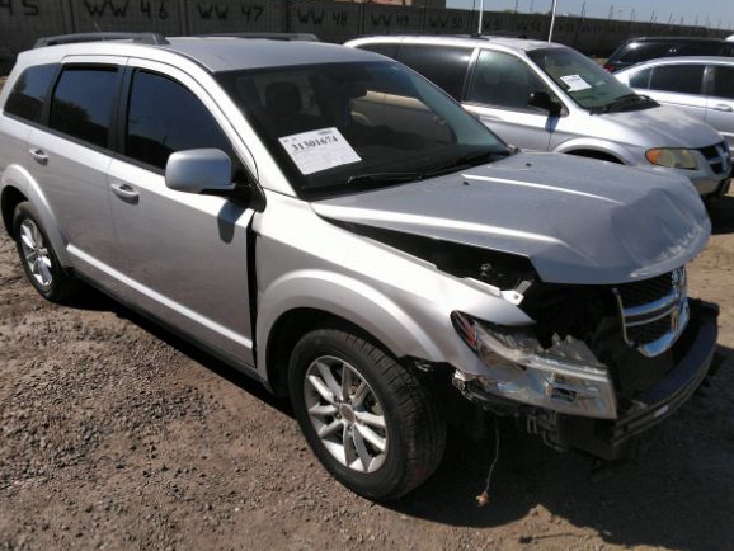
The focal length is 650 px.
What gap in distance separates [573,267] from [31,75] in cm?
388

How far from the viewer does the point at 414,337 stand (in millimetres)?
2268

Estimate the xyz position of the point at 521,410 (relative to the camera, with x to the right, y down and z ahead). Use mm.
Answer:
(525, 460, 2225)

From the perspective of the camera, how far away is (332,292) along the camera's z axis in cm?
248

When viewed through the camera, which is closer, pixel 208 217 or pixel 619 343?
pixel 619 343

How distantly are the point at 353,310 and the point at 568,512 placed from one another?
4.17 ft

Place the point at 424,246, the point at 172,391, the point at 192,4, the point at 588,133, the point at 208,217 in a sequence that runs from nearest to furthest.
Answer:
the point at 424,246 < the point at 208,217 < the point at 172,391 < the point at 588,133 < the point at 192,4

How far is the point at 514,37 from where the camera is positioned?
7.51 meters

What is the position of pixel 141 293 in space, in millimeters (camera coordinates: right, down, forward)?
(-1241, 102, 3562)

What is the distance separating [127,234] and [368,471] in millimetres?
1816

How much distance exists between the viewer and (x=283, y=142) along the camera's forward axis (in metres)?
2.86

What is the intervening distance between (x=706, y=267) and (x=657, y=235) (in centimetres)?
342

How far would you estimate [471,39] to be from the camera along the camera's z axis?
6886mm

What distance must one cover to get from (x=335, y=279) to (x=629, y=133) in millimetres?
4445

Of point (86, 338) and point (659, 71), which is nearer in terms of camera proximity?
point (86, 338)

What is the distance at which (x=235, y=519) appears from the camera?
2661mm

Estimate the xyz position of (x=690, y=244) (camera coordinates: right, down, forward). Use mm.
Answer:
(1275, -123, 2594)

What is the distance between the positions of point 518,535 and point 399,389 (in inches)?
32.0

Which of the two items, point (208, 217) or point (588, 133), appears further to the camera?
point (588, 133)

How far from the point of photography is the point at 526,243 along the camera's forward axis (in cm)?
227

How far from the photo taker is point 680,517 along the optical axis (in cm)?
269

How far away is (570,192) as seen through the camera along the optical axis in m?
2.72

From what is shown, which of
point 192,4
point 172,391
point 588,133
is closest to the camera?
point 172,391
